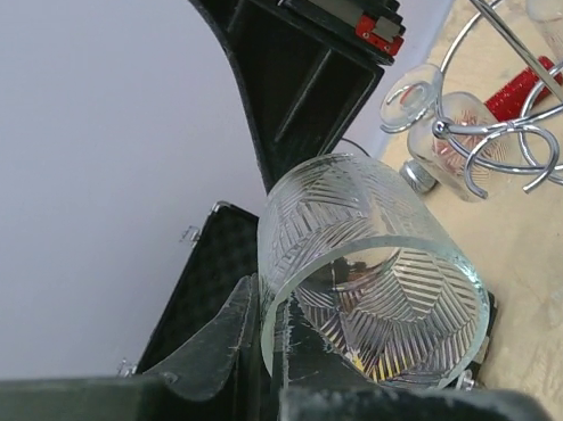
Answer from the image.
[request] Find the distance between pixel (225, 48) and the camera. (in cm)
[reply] Approximately 17.9 cm.
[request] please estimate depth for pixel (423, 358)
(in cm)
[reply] Approximately 14.4 cm.
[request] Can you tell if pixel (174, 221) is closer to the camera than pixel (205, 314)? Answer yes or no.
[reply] No.
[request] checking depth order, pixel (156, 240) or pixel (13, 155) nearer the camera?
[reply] Pixel (13, 155).
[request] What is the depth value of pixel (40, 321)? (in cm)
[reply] Approximately 58.0 cm.
